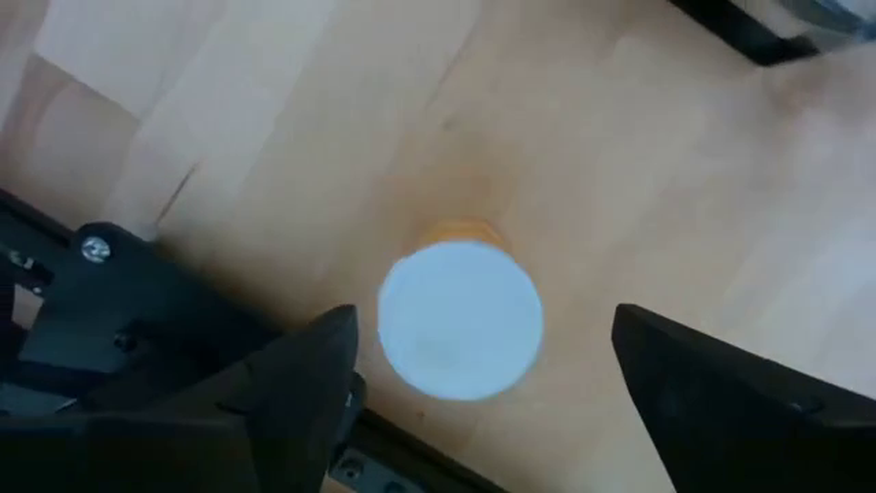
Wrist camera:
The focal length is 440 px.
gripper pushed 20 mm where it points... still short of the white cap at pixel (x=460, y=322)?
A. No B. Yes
A
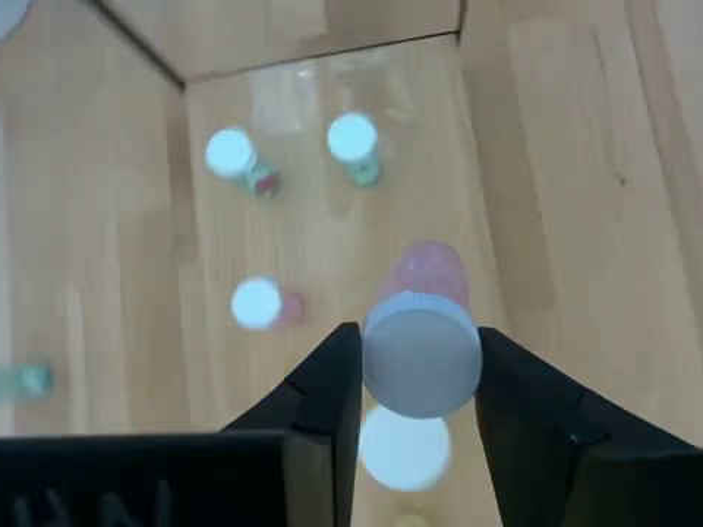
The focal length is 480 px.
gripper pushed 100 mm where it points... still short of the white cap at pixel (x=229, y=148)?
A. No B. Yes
B
